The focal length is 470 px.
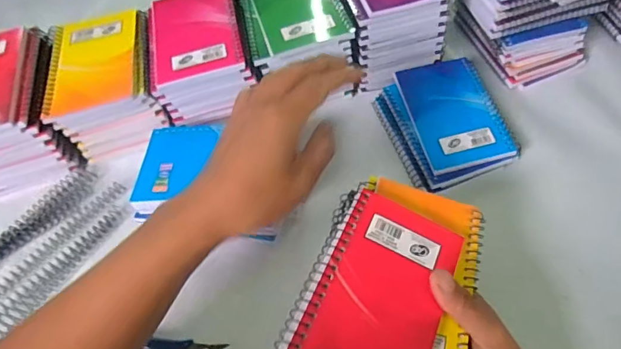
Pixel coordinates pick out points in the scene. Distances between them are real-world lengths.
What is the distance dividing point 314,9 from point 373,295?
0.937 feet

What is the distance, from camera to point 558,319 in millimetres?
344

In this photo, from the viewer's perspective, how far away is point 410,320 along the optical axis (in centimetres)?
28.8

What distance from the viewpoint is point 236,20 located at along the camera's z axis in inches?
18.82

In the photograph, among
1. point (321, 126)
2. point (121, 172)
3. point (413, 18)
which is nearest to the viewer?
point (321, 126)

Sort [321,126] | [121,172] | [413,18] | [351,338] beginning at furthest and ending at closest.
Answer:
[121,172] > [413,18] > [321,126] > [351,338]

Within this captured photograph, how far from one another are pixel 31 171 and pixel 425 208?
1.237 ft

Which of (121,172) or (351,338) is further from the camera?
(121,172)

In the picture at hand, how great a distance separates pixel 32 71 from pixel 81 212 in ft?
0.463

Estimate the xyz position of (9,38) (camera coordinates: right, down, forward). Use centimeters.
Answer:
(-29.1, -13.5, 50.6)

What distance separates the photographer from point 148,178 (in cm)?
44.5

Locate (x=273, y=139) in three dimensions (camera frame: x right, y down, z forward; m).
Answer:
(-0.021, -0.022, 0.292)

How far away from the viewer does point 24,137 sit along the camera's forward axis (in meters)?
0.454

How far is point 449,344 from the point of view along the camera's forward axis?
0.291 m

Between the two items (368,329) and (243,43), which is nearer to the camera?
(368,329)

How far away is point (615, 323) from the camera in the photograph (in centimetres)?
34.1

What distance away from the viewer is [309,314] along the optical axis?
0.280 m

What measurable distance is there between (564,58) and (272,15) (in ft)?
1.012

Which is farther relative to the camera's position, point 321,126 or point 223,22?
point 223,22

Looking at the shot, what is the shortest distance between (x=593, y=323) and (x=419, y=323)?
0.530 ft

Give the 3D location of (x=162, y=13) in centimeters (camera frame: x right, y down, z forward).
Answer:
(-14.8, -16.5, 50.1)

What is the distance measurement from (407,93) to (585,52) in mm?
206

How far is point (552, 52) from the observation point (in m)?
0.458
